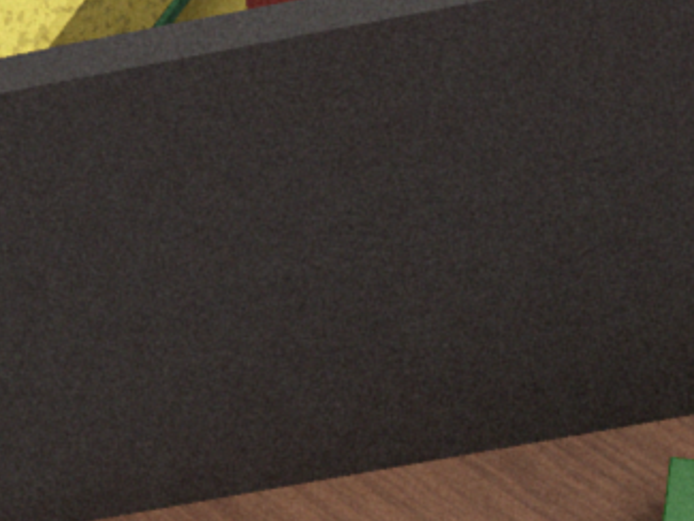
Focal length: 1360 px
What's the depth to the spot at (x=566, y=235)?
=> Its depth is about 0.325 m.
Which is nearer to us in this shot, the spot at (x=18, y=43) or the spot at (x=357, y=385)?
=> That would be the spot at (x=18, y=43).
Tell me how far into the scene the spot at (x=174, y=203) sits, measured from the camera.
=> 0.296 m.
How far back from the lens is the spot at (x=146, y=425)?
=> Close to 0.394 m.
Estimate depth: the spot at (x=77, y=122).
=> Approximately 0.269 m.
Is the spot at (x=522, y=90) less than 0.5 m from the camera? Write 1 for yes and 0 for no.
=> 1
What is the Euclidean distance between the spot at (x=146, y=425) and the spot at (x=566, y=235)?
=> 0.141 m or so.
